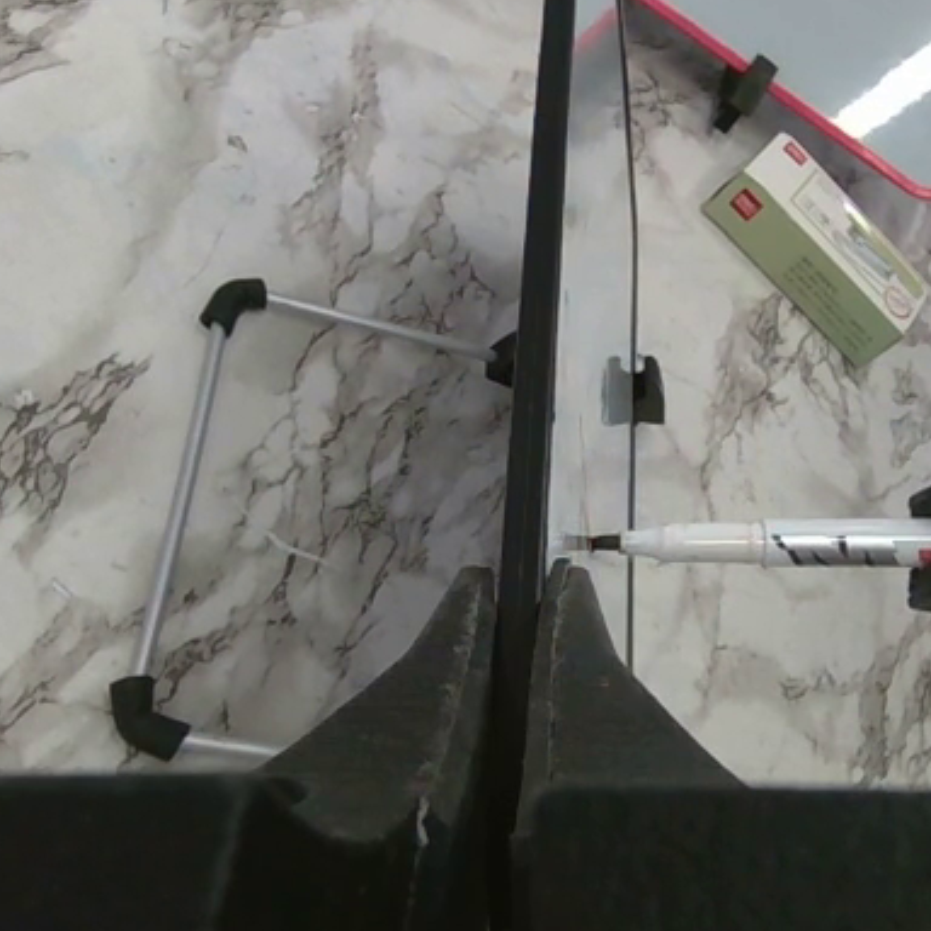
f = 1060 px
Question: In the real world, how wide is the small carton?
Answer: 5.4 centimeters.

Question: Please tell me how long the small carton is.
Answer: 10.7 centimeters.

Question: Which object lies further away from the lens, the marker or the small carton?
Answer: The small carton.

